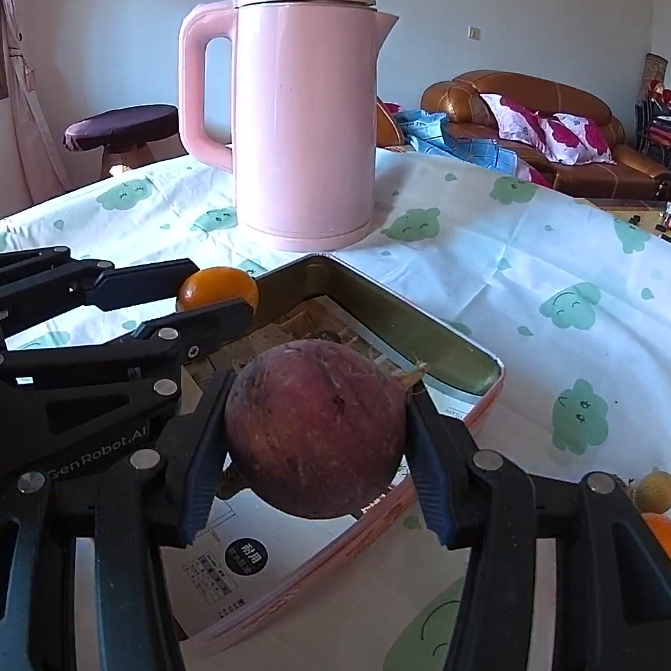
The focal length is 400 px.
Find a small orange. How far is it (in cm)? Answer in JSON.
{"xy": [219, 284], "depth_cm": 17.5}
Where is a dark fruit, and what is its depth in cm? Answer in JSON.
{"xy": [313, 416], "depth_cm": 9.0}
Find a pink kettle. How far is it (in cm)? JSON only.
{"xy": [306, 49], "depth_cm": 27.3}
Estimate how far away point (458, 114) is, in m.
2.168
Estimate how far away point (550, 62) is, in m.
2.470
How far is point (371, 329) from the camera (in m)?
0.263
